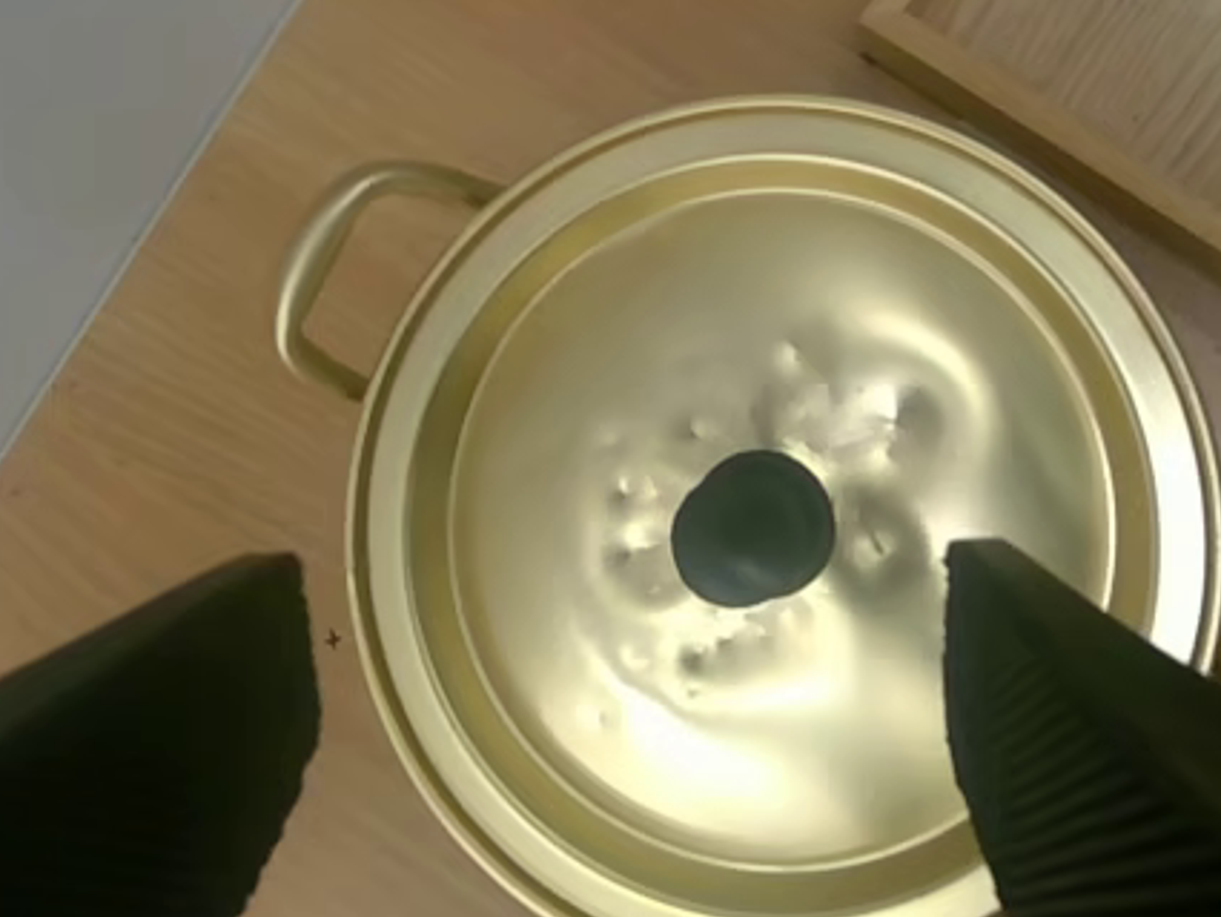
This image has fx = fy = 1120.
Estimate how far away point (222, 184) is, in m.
0.320
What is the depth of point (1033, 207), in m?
0.215
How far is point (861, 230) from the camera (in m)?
0.222
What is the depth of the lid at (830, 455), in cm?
21.6
